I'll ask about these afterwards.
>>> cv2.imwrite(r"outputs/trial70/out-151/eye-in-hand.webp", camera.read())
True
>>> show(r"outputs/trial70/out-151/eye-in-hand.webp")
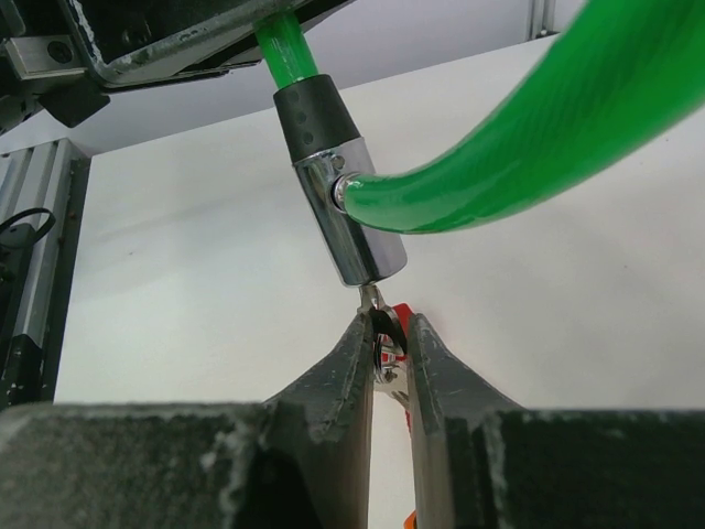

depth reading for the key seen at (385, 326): 142 mm
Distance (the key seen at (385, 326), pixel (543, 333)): 206 mm
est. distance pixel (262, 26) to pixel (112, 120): 621 mm
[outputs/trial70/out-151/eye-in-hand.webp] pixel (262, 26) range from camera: 126 mm
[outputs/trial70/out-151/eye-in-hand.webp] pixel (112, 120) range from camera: 656 mm
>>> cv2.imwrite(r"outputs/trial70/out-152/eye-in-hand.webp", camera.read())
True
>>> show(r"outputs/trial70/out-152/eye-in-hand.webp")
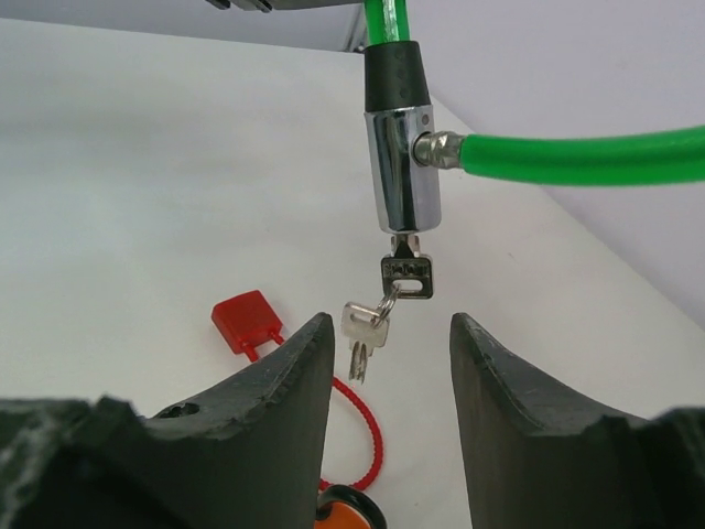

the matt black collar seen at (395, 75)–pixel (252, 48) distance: 578 mm
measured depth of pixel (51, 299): 292 mm
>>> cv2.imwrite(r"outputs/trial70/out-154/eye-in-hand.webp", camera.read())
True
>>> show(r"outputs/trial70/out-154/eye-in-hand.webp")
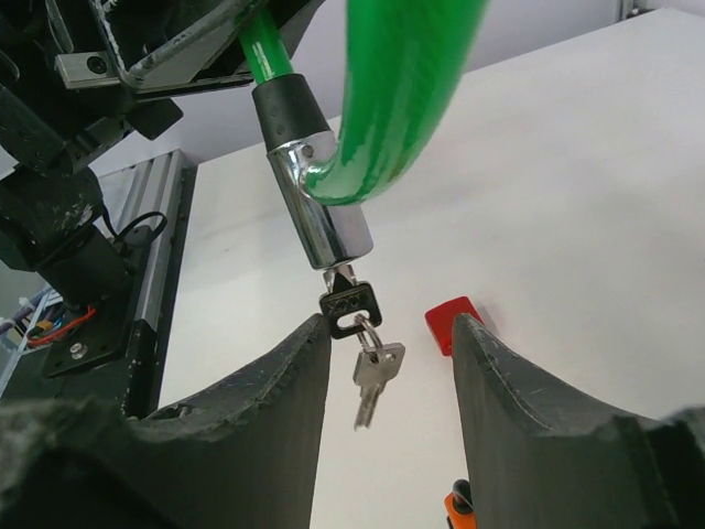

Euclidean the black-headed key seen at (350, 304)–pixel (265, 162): 504 mm
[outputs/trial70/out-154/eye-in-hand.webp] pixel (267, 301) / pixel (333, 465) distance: 169 mm
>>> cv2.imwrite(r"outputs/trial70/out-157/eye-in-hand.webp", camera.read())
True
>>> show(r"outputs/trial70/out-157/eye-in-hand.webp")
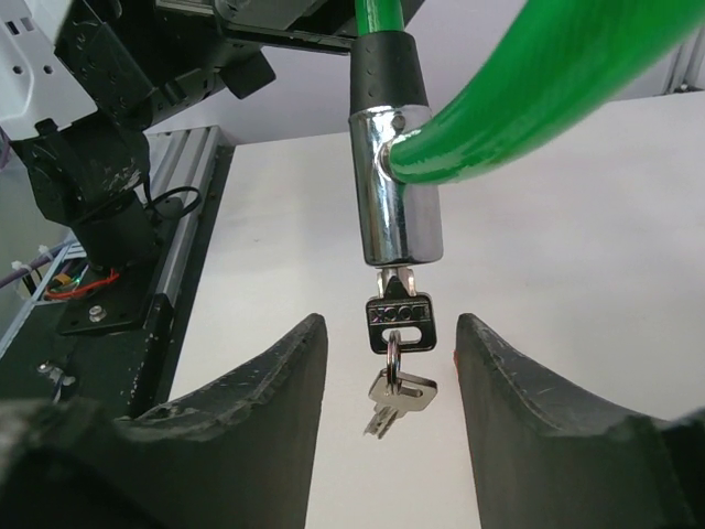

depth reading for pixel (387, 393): 124 mm
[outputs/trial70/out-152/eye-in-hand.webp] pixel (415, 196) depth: 149 mm
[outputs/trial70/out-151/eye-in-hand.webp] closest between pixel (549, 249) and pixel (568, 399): pixel (568, 399)
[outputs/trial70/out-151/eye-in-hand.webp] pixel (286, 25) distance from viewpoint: 125 mm
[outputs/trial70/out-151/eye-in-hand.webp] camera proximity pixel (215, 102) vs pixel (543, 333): pixel (543, 333)
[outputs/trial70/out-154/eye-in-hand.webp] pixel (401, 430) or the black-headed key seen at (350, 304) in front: the black-headed key seen at (350, 304)
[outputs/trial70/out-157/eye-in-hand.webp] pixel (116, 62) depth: 265 mm
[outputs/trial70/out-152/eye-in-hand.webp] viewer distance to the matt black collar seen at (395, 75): 140 mm
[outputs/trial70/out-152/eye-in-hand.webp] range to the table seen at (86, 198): 359 mm
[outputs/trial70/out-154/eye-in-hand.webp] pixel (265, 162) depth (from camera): 619 mm
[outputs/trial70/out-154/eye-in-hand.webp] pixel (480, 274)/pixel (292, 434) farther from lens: pixel (480, 274)
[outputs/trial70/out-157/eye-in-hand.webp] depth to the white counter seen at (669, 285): 374 mm
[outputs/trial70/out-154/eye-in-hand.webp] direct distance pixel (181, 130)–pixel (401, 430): 595 mm
